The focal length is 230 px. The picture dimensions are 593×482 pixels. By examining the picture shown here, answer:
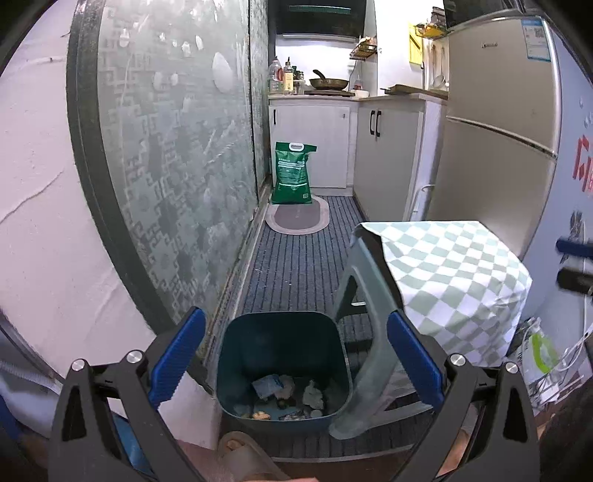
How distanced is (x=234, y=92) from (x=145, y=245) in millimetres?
655

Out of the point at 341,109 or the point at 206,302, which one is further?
the point at 341,109

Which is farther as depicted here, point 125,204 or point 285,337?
point 285,337

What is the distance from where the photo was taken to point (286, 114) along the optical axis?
1315 millimetres

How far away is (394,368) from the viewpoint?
0.810ft

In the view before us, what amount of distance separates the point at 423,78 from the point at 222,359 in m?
1.696

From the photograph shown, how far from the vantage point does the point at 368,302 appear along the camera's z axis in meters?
0.340

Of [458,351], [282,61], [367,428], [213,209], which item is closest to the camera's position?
[458,351]

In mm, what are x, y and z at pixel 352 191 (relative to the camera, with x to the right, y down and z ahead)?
(432, -403, 1621)

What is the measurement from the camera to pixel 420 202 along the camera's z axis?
69.9 centimetres

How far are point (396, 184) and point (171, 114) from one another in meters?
0.791

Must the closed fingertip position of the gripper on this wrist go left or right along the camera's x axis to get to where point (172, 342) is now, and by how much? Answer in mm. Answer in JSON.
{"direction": "left", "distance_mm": 49}

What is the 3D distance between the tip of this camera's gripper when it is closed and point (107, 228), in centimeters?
24.2

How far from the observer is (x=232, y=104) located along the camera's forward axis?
66.3 cm

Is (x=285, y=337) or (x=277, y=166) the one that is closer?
(x=285, y=337)

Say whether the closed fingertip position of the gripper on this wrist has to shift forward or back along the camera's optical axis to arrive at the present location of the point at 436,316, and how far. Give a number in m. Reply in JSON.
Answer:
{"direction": "forward", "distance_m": 0.097}

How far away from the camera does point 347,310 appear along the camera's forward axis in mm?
593

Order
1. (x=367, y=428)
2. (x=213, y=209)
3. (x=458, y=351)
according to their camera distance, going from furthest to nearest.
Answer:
(x=213, y=209) > (x=367, y=428) > (x=458, y=351)

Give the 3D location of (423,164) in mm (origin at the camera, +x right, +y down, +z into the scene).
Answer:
(424, -266, 628)

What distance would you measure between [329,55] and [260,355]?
2.093 m

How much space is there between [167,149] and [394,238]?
0.436 meters

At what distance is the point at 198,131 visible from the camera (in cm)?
45.9

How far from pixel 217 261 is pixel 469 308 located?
2.015 ft

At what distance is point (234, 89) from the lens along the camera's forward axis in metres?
0.662

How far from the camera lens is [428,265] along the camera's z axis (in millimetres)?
303

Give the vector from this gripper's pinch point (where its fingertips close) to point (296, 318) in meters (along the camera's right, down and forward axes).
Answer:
(0.005, 0.114, 0.318)

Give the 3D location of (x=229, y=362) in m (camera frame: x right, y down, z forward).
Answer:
(-0.127, 0.229, 0.391)
